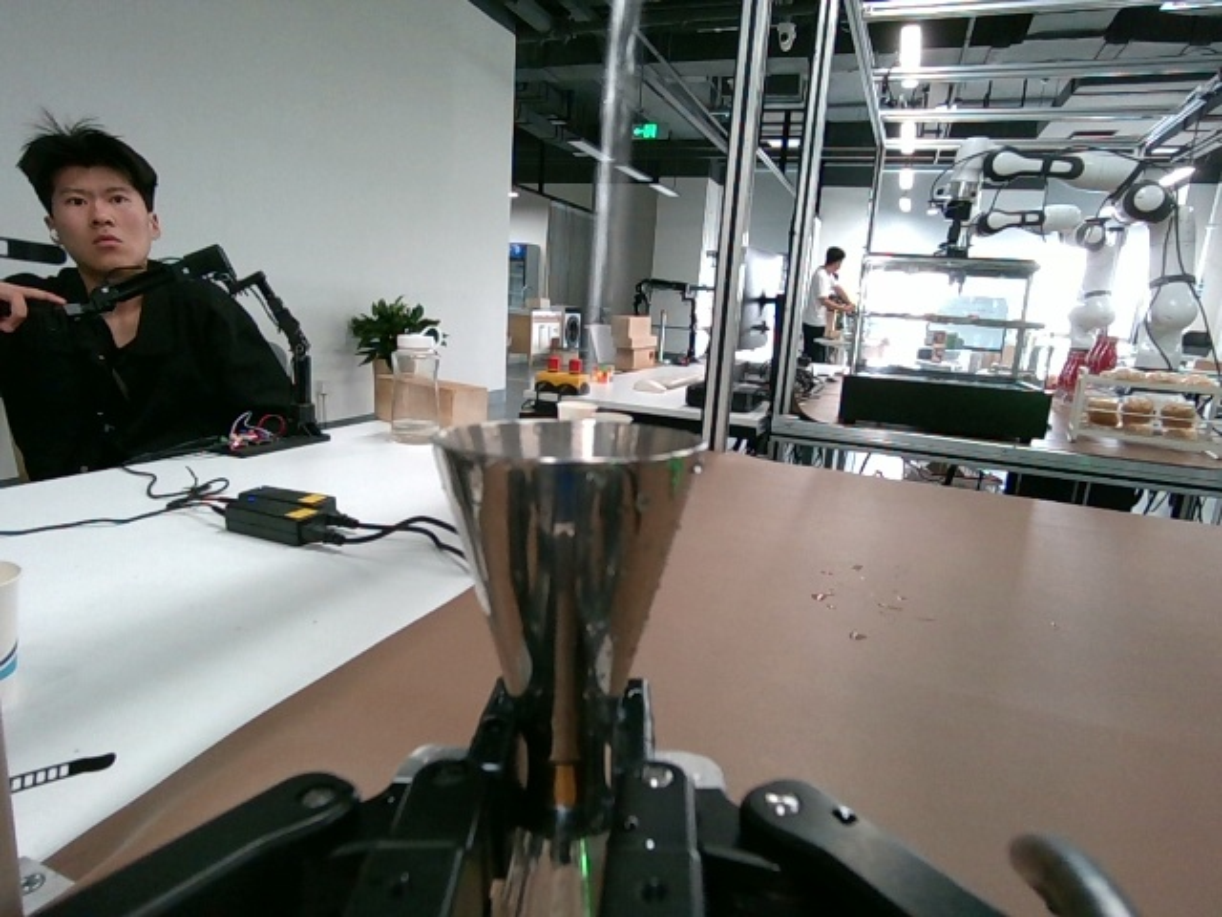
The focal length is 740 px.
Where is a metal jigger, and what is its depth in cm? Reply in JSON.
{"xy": [566, 507], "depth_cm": 10.7}
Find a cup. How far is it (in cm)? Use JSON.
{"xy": [10, 572], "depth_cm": 47.8}
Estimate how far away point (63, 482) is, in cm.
96.6
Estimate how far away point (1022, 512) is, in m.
1.102
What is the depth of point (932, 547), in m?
0.914
